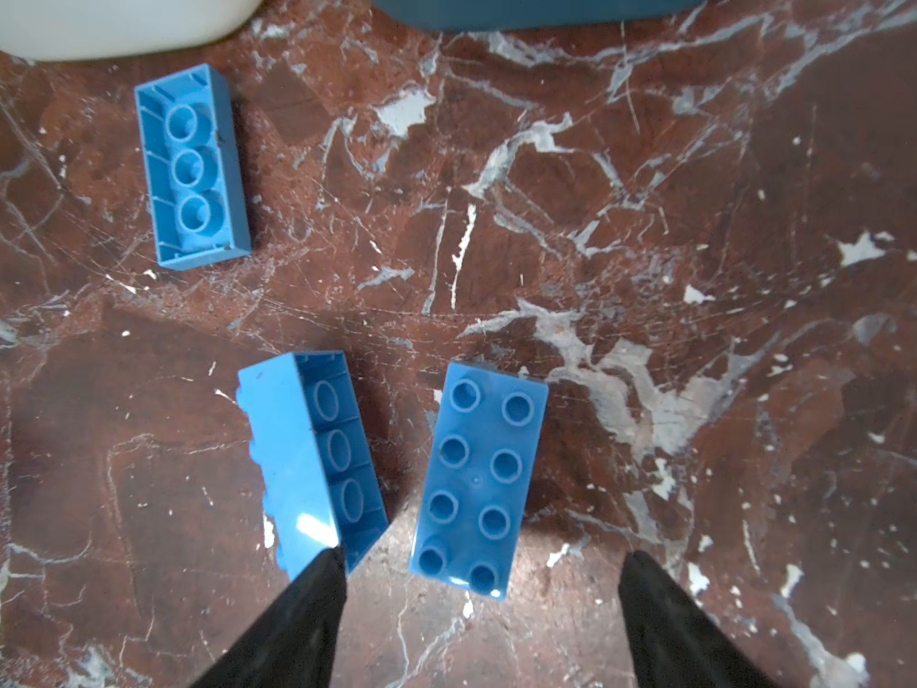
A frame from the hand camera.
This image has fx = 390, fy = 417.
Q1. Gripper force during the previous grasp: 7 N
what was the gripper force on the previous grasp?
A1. It was 7 N.

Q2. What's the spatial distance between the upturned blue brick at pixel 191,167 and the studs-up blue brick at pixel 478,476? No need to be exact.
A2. 15 cm

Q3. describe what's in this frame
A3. Three blue toy bricks lie in different orientations on a brown marbled surface, with dark gripper fingertips at the bottom edge and parts of a white object and a dark teal object at the top.

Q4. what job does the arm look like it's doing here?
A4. It looks like it's getting ready to pick up toy bricks.

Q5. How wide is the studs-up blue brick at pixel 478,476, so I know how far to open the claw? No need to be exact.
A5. 3 cm

